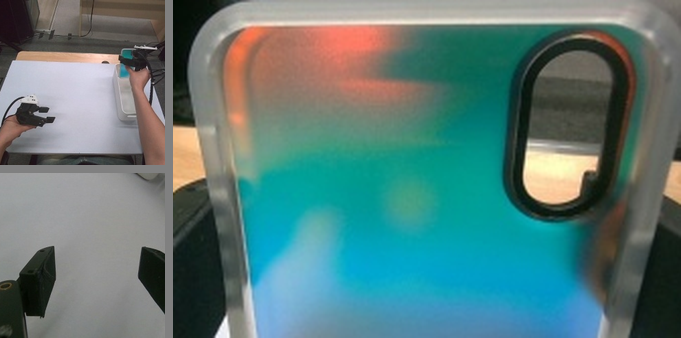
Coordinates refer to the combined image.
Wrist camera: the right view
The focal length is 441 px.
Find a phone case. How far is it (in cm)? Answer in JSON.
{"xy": [435, 249], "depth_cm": 8.5}
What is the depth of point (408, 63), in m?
0.072
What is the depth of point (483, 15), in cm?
6.9
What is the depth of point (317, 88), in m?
0.074
